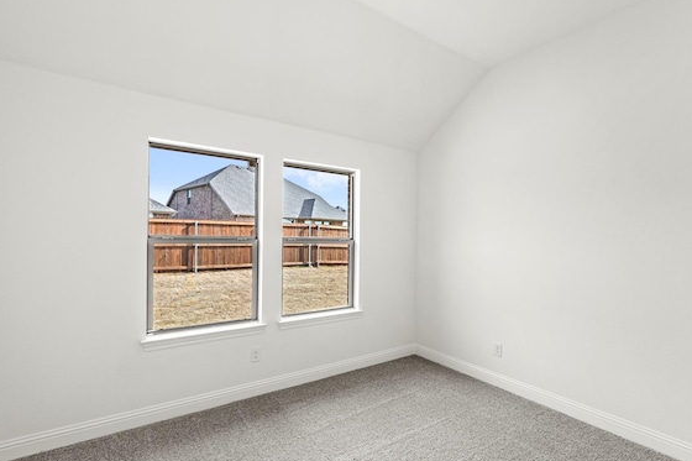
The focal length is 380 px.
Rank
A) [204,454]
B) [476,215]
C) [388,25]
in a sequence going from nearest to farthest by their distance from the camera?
[204,454], [388,25], [476,215]

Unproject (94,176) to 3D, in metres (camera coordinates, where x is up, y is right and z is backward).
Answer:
(0.34, -1.59, -2.40)

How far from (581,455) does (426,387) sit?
1203 millimetres

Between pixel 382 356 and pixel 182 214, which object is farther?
pixel 382 356

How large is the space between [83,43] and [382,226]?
8.95ft

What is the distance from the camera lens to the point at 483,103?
11.3 ft

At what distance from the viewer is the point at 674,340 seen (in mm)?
2296

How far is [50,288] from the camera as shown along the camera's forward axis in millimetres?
2279

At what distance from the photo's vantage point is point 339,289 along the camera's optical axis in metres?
3.77

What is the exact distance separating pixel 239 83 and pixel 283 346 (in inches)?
82.8

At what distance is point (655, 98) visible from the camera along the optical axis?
7.80 feet

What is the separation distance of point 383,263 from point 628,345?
2.07 meters

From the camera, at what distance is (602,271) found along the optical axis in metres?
2.63

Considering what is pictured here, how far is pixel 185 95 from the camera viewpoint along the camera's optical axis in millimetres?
2681

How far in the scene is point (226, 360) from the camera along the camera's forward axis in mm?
2909

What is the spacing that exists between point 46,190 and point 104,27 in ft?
3.30

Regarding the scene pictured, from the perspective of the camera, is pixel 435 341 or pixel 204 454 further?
pixel 435 341

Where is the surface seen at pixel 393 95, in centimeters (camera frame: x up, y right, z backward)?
(119, 42, -336)

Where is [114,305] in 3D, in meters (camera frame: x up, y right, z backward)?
(-0.49, -1.50, -2.48)

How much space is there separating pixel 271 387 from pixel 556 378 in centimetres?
222

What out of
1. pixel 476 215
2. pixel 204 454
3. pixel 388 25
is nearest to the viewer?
pixel 204 454

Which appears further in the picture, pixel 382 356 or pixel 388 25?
pixel 382 356

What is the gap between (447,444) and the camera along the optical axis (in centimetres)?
239
